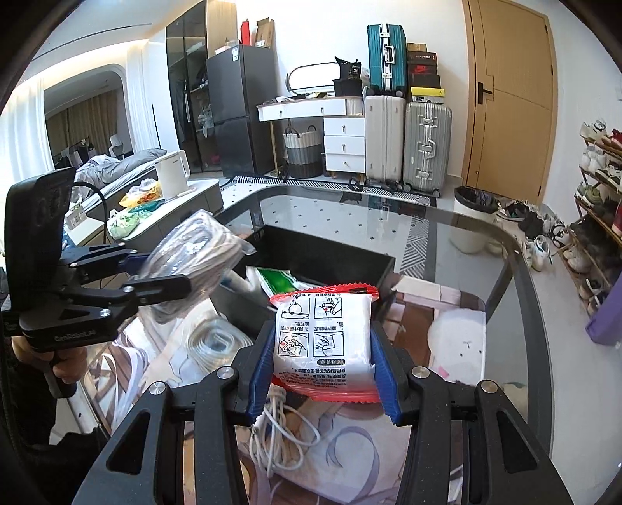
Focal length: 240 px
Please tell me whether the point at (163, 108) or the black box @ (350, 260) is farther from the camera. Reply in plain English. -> Of the point at (163, 108) and the black box @ (350, 260), the one with the larger depth is the point at (163, 108).
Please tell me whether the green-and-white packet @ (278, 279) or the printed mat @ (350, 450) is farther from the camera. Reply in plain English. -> Of the green-and-white packet @ (278, 279) and the printed mat @ (350, 450), the one with the larger depth is the green-and-white packet.
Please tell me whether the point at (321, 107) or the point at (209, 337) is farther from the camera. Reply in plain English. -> Of the point at (321, 107) and the point at (209, 337), the one with the larger depth is the point at (321, 107).
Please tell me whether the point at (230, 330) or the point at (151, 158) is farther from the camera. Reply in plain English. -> Of the point at (230, 330) and the point at (151, 158), the one with the larger depth is the point at (151, 158).
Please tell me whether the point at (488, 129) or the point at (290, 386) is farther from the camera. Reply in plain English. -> Of the point at (488, 129) and the point at (290, 386), the one with the larger depth is the point at (488, 129).
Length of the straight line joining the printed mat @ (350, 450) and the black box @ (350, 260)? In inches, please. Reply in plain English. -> The vector from the printed mat @ (350, 450) to the black box @ (350, 260) has a length of 8 in.
